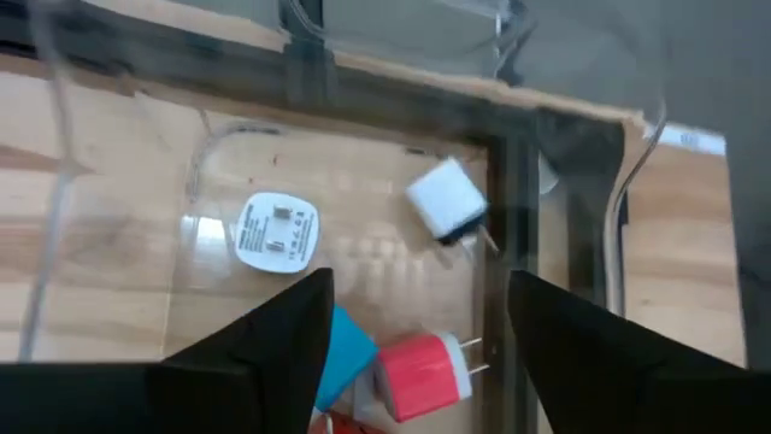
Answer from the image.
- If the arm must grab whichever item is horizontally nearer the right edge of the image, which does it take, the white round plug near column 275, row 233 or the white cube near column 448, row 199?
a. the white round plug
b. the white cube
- b.
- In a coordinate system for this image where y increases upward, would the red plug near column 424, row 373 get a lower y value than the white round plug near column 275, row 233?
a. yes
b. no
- a.
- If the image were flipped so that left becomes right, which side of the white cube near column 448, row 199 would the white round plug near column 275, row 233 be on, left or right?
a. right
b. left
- a.
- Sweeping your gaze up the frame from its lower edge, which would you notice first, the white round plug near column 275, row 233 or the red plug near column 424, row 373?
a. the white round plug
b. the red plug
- b.
